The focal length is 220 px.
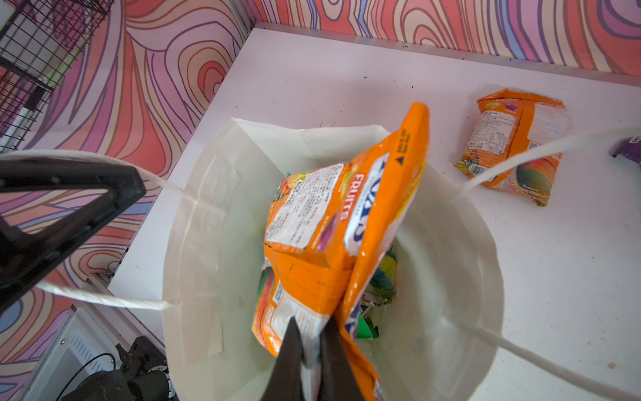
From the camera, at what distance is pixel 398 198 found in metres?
0.079

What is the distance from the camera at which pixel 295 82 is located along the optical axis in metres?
0.521

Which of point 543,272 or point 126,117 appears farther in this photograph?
point 126,117

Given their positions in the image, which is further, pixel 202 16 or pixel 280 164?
pixel 202 16

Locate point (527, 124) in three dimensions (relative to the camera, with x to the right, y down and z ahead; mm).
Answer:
(317, -101, 323)

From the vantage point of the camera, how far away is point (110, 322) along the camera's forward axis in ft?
1.551

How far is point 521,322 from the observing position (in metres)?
0.301

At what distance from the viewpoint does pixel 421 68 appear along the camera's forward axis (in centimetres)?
44.5

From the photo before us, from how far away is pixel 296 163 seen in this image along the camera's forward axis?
21.6 cm

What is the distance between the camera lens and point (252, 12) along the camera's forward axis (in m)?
0.623

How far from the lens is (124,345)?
448 mm

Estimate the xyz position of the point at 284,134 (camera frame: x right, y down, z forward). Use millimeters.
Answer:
(-19, -50, 187)

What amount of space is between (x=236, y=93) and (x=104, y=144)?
297mm

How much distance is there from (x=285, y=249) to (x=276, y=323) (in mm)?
35

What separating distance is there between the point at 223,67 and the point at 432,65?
536mm

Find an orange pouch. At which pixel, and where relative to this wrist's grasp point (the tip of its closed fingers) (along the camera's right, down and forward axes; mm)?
(312,222), offset (4, -39, 27)

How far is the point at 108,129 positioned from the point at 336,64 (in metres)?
0.502
